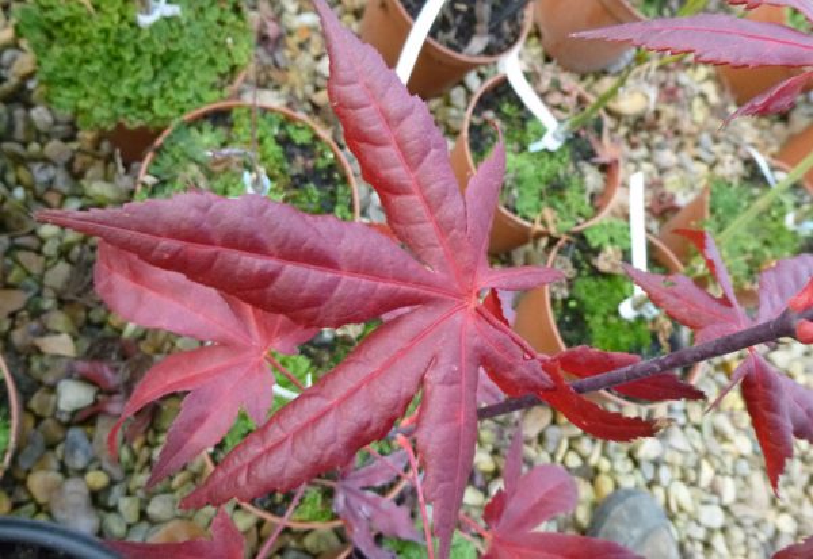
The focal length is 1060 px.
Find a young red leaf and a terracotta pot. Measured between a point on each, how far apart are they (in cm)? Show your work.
Young red leaf: at (195, 367), depth ≈ 36.2 cm
Terracotta pot: at (271, 108), depth ≈ 50.8 cm
Difference across the image ≈ 11.2 cm
Depth difference = 50.8 − 36.2 = 14.6 cm
Total distance = √(difference across the image² + depth difference²) = √(11.2² + 14.6²) = 18.4 cm
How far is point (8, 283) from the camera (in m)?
0.505
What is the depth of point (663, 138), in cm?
64.3
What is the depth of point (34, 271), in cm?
51.1
